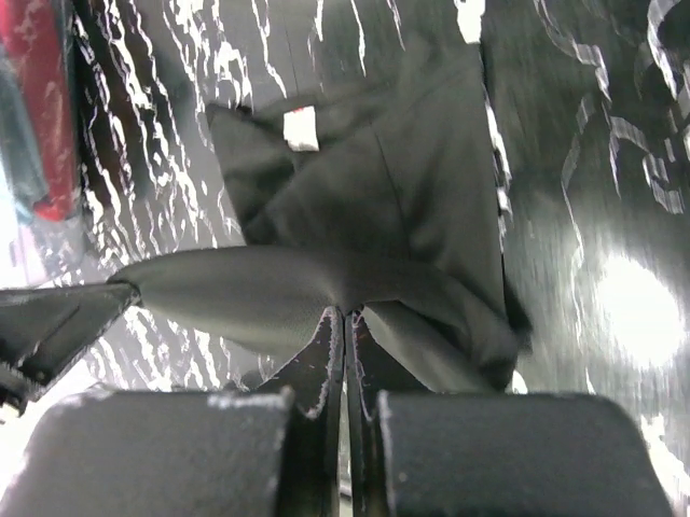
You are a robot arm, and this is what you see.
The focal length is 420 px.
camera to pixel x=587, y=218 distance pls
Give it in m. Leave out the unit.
0.222
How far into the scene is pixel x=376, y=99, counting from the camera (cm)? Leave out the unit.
26.5
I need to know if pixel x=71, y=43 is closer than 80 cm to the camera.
Yes.
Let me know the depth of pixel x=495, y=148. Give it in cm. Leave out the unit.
23.6
